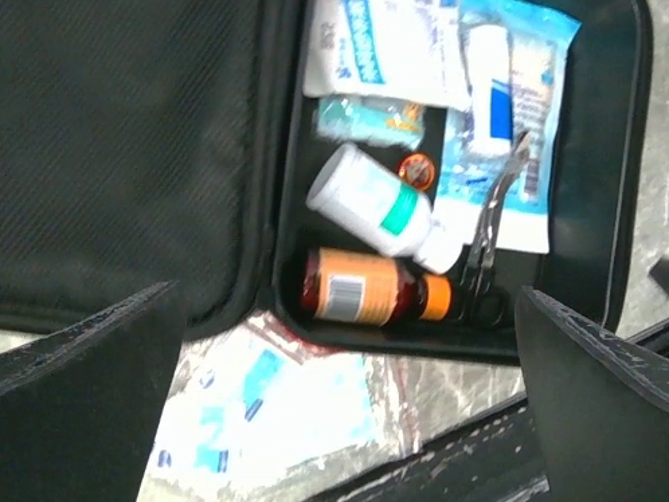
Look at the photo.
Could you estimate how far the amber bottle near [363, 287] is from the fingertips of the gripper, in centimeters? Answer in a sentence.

Right now, the amber bottle near [363, 287] is 19.8 cm from the gripper tips.

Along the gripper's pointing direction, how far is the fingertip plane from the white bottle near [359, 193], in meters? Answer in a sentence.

Ignoring sideways offset, the white bottle near [359, 193] is ahead of the fingertips along the approach axis by 0.153 m.

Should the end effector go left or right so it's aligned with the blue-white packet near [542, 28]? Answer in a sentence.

Relative to my fingers, the blue-white packet near [542, 28] is on my right.

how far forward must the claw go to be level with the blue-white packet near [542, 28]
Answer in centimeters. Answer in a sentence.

Along the gripper's pointing direction, the blue-white packet near [542, 28] lies ahead of the fingertips by 29.8 cm.

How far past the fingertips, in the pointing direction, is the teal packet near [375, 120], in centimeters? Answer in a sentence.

The axial distance from the jaws to the teal packet near [375, 120] is 21.2 cm.

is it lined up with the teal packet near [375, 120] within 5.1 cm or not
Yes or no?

no

